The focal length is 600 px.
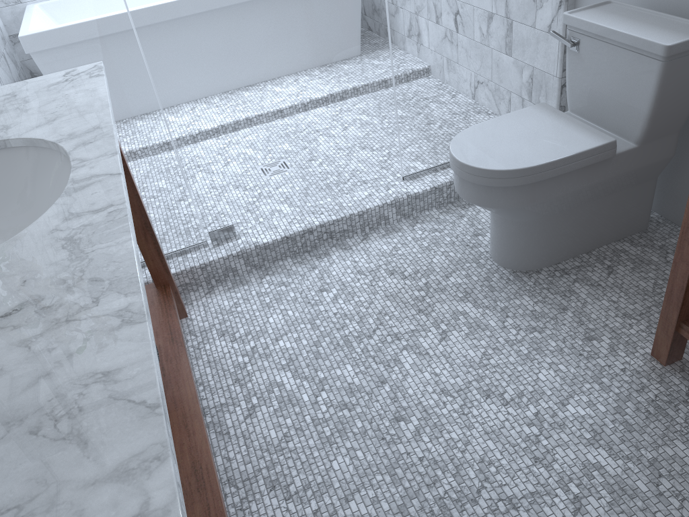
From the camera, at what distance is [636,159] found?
1873 mm

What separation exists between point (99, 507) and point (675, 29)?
74.0 inches

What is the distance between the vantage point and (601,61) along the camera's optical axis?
187 centimetres

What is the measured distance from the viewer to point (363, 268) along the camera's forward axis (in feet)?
7.24

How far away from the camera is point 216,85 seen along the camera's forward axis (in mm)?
4789

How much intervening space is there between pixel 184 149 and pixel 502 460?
11.9 feet

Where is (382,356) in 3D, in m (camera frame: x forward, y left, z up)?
(1.84, -0.12, -0.30)

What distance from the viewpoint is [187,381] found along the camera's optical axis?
5.39 ft

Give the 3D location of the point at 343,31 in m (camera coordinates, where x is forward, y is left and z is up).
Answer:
(5.00, 0.01, 1.90)

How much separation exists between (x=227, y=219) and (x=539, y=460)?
2.89 meters

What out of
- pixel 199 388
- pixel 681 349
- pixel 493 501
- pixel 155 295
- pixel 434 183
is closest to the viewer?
pixel 493 501

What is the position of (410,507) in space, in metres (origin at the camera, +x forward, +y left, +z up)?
(1.43, -0.16, -0.60)

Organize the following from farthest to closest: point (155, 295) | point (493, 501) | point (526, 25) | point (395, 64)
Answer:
point (395, 64) > point (526, 25) > point (155, 295) > point (493, 501)

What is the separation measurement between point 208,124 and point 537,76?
8.51ft

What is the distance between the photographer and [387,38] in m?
5.34

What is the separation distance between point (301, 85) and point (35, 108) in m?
3.48

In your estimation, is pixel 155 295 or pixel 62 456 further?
pixel 155 295

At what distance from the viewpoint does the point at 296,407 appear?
1.73 metres

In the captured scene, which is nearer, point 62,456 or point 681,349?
point 62,456

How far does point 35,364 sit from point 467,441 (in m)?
1.14

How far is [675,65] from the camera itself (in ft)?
5.48

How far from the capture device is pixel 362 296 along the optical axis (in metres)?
2.08
